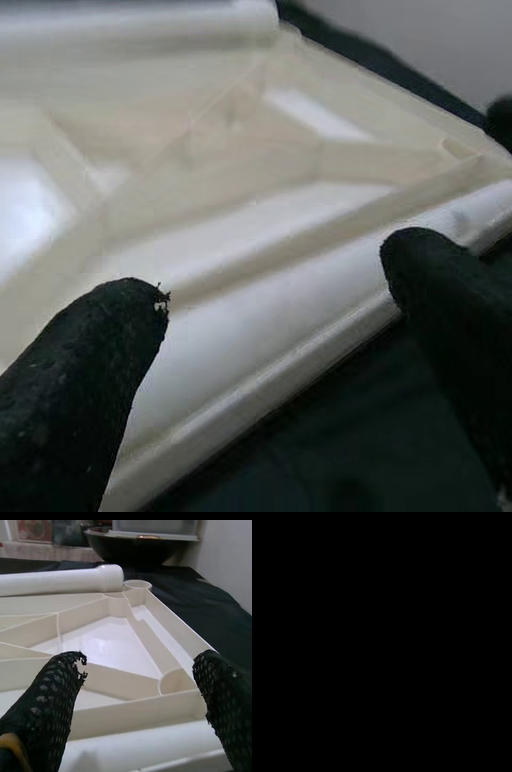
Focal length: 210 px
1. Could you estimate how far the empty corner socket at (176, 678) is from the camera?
~19.5cm
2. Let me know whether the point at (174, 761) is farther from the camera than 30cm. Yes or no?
No
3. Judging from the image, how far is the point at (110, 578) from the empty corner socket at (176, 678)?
~23.9cm
